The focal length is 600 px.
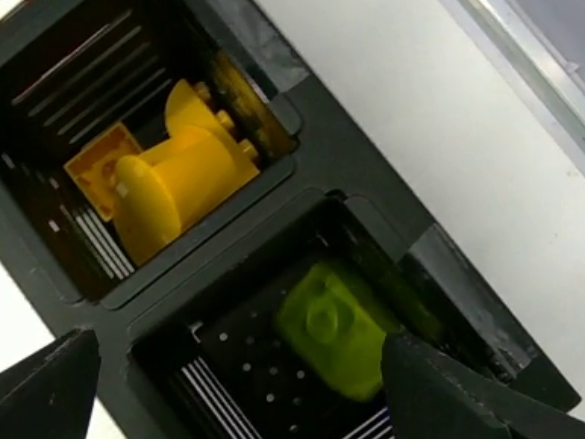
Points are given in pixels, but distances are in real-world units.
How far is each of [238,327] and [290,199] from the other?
0.373 feet

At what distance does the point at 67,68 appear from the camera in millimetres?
195

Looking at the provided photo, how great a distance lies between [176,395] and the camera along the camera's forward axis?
6.66 inches

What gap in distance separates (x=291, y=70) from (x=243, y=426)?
6.21 inches

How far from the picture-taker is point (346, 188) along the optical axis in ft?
0.55

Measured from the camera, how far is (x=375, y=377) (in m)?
0.23

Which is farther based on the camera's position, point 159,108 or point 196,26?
point 159,108

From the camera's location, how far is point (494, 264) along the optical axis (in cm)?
29.2

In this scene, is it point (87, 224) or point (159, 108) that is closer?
point (87, 224)

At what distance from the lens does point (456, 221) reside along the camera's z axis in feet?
0.97

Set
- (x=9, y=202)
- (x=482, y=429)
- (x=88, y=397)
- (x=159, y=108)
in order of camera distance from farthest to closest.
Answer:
(x=159, y=108)
(x=9, y=202)
(x=88, y=397)
(x=482, y=429)

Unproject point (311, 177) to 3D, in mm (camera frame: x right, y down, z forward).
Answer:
(5, -11, 167)

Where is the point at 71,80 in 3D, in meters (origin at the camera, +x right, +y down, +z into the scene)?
(-0.076, -0.048, 0.204)

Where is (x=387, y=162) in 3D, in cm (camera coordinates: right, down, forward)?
(2.6, -1.5, 16.8)

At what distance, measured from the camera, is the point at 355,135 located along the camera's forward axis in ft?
0.56

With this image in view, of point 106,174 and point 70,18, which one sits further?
point 106,174

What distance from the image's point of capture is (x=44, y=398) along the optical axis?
0.11m

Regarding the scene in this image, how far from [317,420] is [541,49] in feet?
0.73

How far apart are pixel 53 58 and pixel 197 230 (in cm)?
7.6

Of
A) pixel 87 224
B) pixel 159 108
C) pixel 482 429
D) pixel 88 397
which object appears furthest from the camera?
pixel 159 108

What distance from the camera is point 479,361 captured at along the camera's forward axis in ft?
0.55

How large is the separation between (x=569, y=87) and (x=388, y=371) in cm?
23.8
